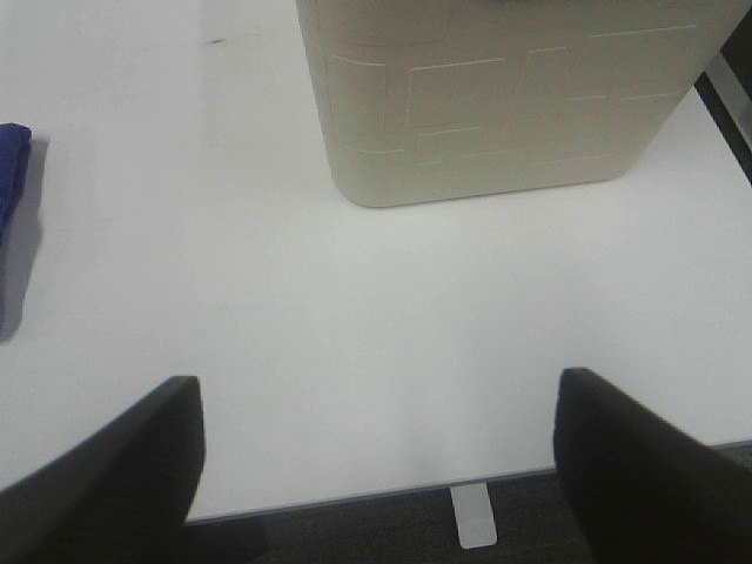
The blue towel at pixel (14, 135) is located 14.8 inches from the end effector's fingertips.
